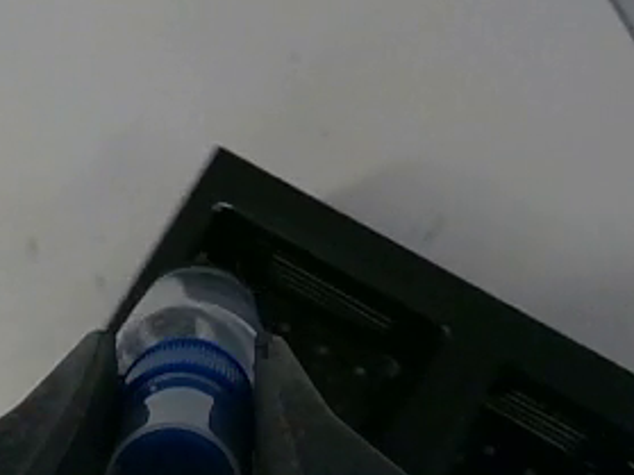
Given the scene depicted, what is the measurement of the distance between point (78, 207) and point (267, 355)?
28.3 centimetres

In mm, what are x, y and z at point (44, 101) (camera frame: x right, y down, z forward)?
(-127, -64, 406)

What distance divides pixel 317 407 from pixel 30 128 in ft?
1.078

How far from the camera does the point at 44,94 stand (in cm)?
40.6

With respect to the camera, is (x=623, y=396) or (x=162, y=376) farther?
(x=623, y=396)

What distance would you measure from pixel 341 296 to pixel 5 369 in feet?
0.572

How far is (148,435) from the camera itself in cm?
11.0

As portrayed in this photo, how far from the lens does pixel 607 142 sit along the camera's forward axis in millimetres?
414

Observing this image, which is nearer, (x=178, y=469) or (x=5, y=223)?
(x=178, y=469)

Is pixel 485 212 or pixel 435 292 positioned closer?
pixel 435 292

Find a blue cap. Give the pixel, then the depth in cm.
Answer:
[182,428], 11.1 cm

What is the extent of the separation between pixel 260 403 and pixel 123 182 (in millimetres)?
297

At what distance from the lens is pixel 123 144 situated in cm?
40.2

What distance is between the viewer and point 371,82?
1.363 feet

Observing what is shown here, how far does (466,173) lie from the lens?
0.407 meters

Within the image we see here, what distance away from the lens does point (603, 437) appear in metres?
0.279

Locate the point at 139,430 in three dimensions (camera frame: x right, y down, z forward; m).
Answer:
(-0.022, 0.024, 0.111)

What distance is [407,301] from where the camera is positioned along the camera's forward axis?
10.20 inches
